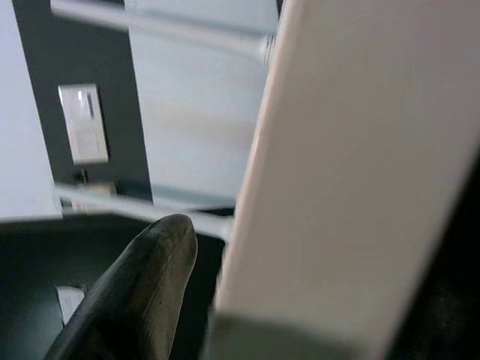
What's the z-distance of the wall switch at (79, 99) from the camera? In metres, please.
0.630 m
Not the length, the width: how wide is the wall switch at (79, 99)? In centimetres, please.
7.9 cm
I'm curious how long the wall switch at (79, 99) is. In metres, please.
0.166 m
